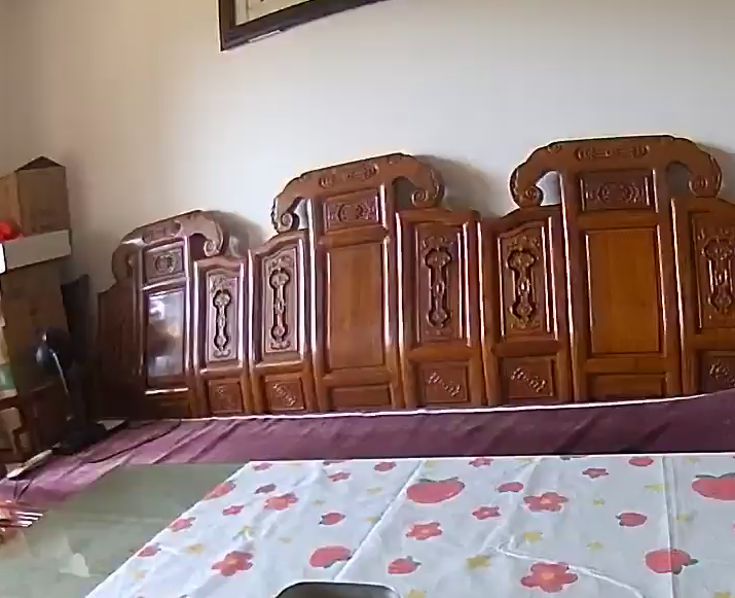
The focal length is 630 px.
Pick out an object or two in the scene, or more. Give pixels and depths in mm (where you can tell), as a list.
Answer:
- carved wooden sofa (524, 303): 1540 mm
- glass-topped table (93, 529)

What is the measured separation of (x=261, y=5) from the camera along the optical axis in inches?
72.63

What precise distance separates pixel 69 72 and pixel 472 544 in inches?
95.54

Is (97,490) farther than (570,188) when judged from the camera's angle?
No

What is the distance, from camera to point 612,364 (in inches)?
56.24

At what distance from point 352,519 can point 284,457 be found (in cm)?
65.1

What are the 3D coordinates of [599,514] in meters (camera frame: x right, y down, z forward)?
(0.270, 0.248, 0.673)

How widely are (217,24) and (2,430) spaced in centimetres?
141.8

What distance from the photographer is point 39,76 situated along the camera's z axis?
2.343 m

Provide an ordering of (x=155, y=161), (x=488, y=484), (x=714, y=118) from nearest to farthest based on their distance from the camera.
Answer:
(x=488, y=484) → (x=714, y=118) → (x=155, y=161)

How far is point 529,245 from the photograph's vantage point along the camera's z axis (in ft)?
5.089

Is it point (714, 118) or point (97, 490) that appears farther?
point (714, 118)

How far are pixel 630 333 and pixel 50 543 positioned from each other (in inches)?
51.26

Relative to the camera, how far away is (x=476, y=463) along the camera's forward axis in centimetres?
89.8

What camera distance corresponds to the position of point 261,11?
1.848m

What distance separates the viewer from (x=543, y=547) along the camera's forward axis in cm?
62.3

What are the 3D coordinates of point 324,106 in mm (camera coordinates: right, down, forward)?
(-146, -569, 1816)

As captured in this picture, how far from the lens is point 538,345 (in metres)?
1.511
